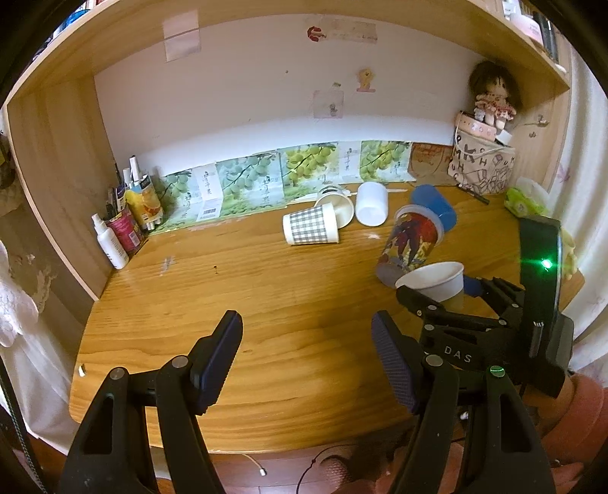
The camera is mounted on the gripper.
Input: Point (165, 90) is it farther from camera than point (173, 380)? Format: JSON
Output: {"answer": true}
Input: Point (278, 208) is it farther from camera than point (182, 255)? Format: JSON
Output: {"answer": true}
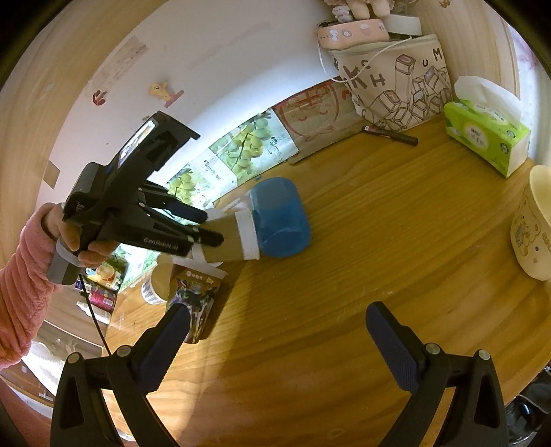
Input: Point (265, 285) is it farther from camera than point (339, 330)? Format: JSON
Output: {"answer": true}
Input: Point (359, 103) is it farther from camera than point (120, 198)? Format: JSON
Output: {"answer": true}
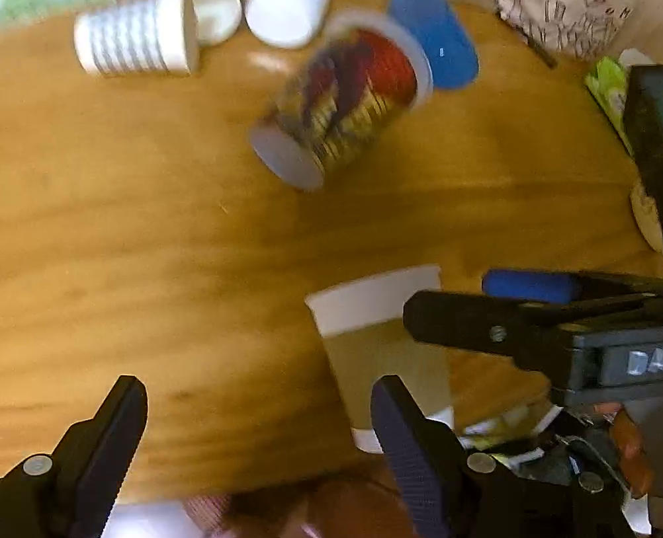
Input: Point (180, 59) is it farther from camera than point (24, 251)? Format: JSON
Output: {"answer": true}
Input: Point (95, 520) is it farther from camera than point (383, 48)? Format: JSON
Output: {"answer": false}
